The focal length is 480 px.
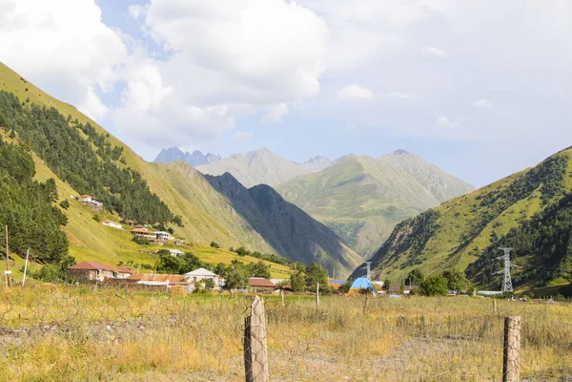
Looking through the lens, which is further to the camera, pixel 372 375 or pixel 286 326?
pixel 286 326

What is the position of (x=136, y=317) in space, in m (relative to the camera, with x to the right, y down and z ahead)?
(-6.06, 5.13, 19.31)

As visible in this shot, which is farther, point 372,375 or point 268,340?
point 268,340

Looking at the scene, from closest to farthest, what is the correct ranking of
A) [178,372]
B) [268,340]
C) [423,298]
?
[178,372], [268,340], [423,298]

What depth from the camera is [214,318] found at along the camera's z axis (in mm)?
17312

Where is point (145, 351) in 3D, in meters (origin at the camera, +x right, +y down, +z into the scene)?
(-3.80, 4.34, 12.86)

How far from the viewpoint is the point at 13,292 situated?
20.3 metres

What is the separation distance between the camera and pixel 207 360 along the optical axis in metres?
13.5

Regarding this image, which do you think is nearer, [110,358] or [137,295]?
[110,358]

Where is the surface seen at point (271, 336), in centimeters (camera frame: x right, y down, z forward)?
(-57, 563, 1842)

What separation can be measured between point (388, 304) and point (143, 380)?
29223 mm

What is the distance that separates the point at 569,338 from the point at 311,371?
1235 cm

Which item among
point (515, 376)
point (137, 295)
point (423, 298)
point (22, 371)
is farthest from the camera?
point (423, 298)

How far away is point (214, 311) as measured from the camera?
18.3m

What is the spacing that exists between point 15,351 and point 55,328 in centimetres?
325

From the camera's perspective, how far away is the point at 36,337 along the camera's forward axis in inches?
472

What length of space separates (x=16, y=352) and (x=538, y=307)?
1645 inches

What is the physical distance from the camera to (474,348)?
17094mm

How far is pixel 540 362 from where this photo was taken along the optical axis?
16.0 m

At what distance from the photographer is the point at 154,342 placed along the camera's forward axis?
1339 centimetres

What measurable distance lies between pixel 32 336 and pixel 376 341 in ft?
39.1

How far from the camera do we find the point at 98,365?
1088 cm

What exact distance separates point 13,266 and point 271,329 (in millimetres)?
59662
